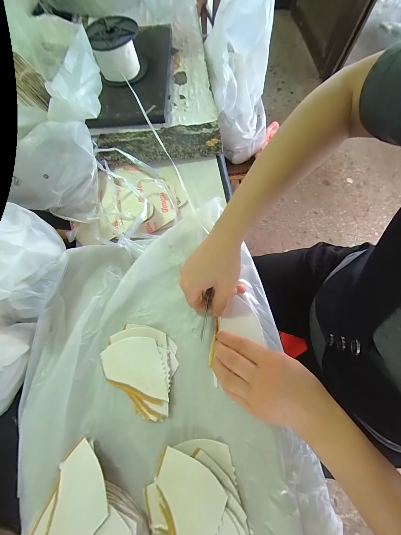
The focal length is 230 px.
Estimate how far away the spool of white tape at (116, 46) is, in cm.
41.4
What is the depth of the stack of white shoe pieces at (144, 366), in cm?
28.4
